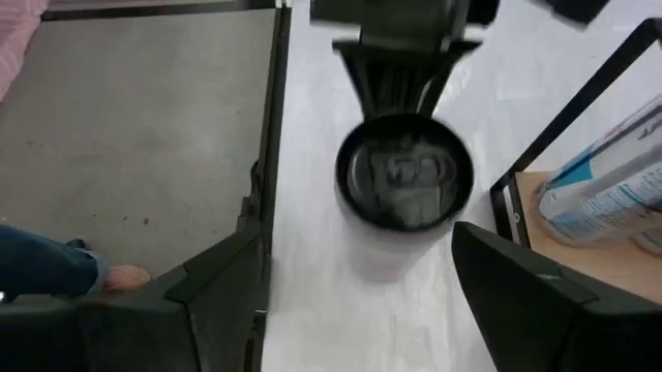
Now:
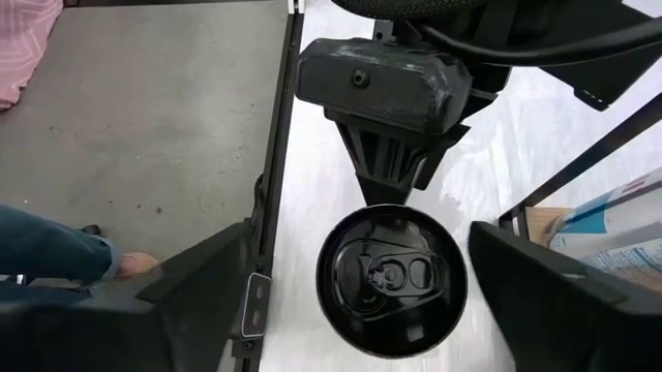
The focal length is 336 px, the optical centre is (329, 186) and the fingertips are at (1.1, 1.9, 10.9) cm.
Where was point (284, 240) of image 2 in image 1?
[283, 223]
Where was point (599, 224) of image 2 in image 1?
[586, 172]
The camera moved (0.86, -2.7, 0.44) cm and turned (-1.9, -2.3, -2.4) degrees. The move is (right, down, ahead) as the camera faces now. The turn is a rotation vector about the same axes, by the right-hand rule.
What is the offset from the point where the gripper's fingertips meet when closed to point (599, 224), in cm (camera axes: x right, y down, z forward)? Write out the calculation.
In image 1: (586, 172)
Lens distortion: small
Corrected for the turn = (586, 172) rotated by (1.9, 2.3, 2.4) degrees = (609, 172)
Disparity in y = 172 - 224 = -52 px
Pixels from centre = 172 - 186 = -14 px
Depth = (focal length * move down - pixels from centre * move ahead) / disparity = (336 * (-2.7) - (-14) * 0.44) / (-52) = (-907.2 - (-6.16)) / (-52) = -901.04 / (-52) = 17.3 cm
Right of the camera: about 14.1 cm
Down from the camera: about 2.0 cm
From the fingertips = (right, down, depth) - fingertips = (14.1, 2.0, 17.3) - (1.1, 1.9, 10.9) = (13.0, 0.1, 6.4) cm
Would the fingertips close on that exact spot? no
